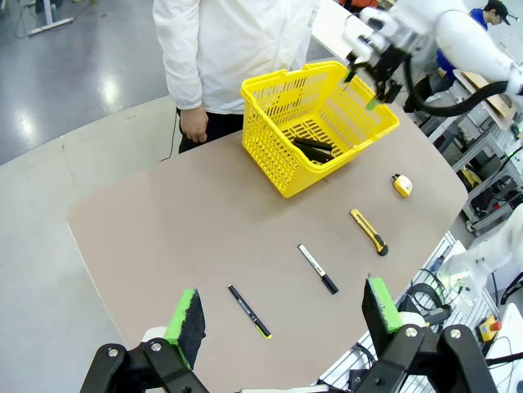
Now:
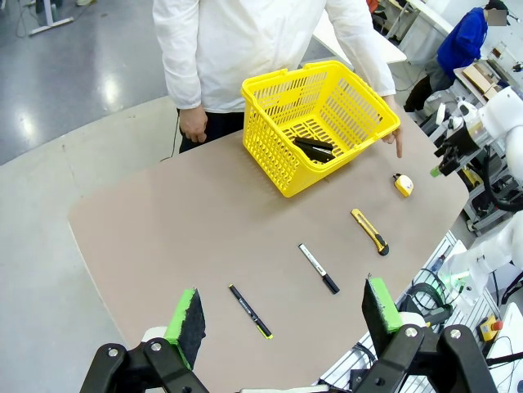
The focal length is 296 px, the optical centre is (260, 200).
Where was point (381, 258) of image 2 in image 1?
[380, 258]
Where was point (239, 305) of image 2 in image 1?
[238, 305]
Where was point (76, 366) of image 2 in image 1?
[75, 366]
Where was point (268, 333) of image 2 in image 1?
[267, 333]
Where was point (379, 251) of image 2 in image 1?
[378, 252]
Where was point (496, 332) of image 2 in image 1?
[495, 333]
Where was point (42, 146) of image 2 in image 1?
[41, 147]
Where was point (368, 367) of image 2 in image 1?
[367, 367]
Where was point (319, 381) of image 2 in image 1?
[318, 381]
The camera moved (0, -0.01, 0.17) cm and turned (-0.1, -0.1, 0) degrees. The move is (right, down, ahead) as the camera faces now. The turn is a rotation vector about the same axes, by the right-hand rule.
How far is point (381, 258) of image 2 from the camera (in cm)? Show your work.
Match in image 1: (380, 258)
Lens distortion: too large to triangulate
Depth by eye ≈ 70.5 cm
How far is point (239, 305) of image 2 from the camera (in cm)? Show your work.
Match in image 1: (238, 305)
Lens distortion: too large to triangulate
Depth by eye ≈ 56.5 cm
